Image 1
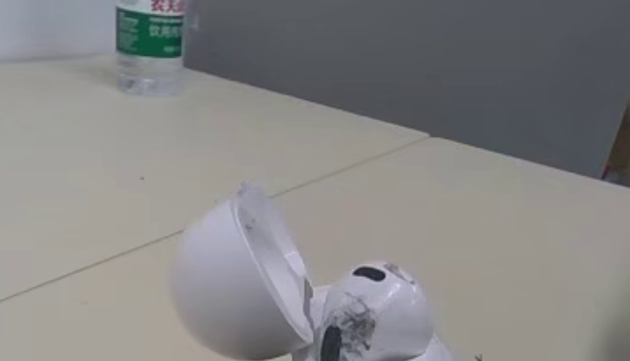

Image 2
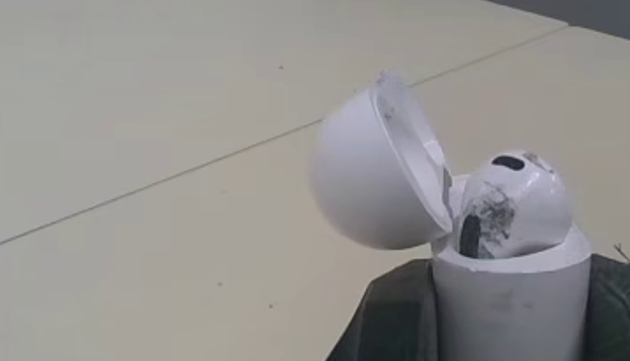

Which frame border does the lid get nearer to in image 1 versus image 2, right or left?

Left.

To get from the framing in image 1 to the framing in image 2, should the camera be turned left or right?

Left.

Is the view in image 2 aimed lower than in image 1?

Yes.

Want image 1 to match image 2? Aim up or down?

Down.

